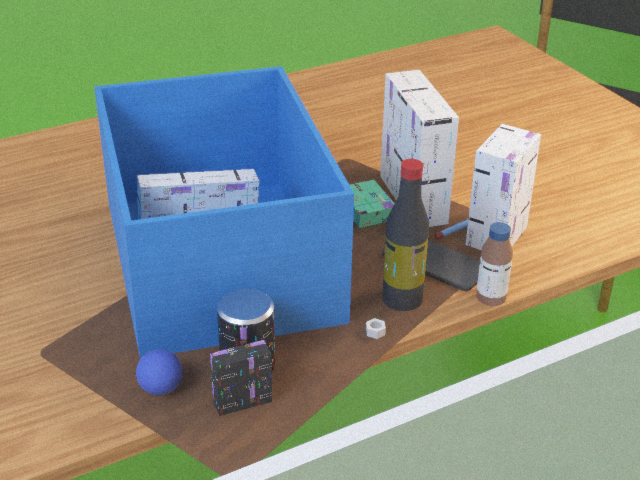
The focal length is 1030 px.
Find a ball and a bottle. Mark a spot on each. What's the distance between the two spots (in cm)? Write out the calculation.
Ball: pixel (159, 372), depth ≈ 132.0 cm
Bottle: pixel (495, 266), depth ≈ 148.1 cm
Offset in the image plane ≈ 47.5 cm
Depth offset = 148.1 - 132.0 = 16.1 cm
Total distance = √(offset in the image plane² + depth offset²) = √(47.5² + 16.1²) = 50.2 cm
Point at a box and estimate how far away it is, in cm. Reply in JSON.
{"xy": [370, 204], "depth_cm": 169.4}
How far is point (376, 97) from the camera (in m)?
2.071
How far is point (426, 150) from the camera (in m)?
1.602
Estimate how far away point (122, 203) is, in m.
1.332
